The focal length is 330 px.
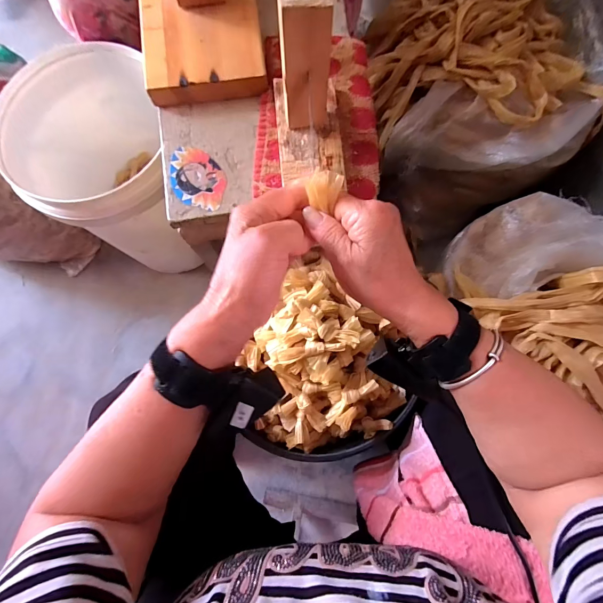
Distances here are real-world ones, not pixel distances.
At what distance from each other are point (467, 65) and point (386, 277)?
21.26 inches

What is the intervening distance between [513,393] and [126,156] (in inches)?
33.02

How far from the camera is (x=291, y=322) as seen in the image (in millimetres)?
409

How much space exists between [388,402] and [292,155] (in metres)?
0.33

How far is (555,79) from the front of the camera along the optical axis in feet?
1.87

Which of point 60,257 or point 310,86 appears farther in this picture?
point 60,257

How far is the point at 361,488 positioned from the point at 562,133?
0.67 m

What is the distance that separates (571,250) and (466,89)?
321 mm

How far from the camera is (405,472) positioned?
38.3cm

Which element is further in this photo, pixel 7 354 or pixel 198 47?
pixel 7 354

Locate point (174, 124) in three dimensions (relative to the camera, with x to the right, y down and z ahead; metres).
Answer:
(-0.153, -0.212, 0.413)

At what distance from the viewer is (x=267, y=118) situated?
41.0 centimetres

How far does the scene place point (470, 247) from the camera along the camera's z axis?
1.705 feet

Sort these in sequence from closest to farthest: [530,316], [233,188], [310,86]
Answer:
[310,86], [233,188], [530,316]

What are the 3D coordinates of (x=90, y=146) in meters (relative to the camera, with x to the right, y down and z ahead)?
(-0.419, -0.305, 0.682)

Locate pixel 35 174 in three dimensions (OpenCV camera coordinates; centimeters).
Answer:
(-46.0, -21.9, 59.5)

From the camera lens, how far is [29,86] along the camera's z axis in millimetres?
568

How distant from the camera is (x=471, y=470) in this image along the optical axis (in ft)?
1.04

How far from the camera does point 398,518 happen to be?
34.2 centimetres

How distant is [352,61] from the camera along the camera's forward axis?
0.42 metres

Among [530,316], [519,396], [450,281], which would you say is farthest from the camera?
[450,281]

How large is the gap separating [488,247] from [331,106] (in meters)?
0.32

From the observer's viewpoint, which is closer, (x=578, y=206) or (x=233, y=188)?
(x=233, y=188)
